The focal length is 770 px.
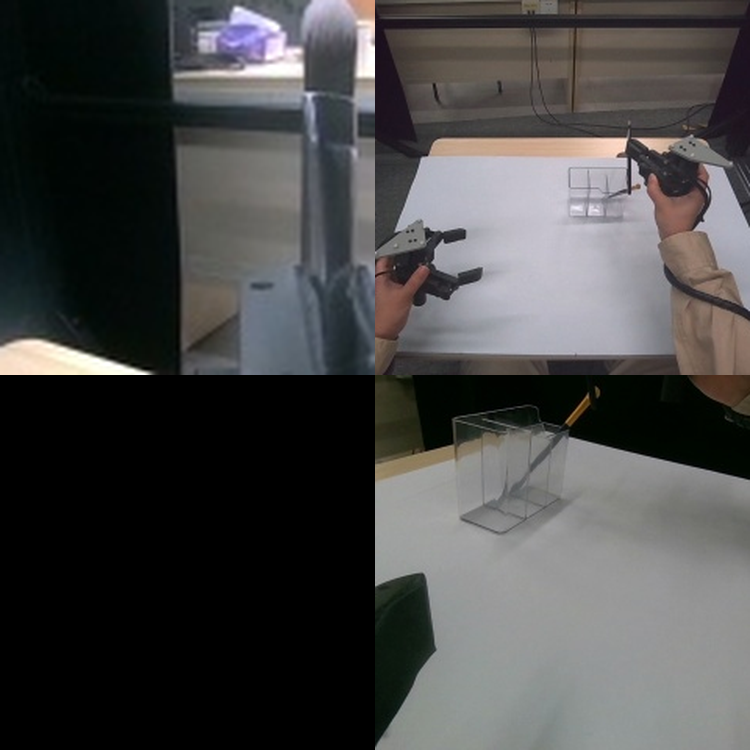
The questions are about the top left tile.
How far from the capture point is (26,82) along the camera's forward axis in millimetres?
1541

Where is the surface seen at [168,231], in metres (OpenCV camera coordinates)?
(-0.033, 0.083, 1.414)

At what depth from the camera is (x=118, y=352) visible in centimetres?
159.0

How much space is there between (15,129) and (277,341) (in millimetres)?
1489

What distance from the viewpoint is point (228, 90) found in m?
1.61

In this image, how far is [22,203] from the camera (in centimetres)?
154.5

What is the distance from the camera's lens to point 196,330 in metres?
2.07

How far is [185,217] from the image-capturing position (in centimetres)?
187.4

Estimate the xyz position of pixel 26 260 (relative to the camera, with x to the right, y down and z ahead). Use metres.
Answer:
(-0.318, 0.148, 1.566)

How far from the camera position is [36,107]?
1.53 m

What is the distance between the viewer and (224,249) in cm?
183.2

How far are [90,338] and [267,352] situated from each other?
1583mm

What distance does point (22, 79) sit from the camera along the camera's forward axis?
1537 mm

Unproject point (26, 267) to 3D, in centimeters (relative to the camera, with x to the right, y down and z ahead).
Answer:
(-31.9, 16.3, 157.0)

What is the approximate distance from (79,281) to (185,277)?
0.40 metres
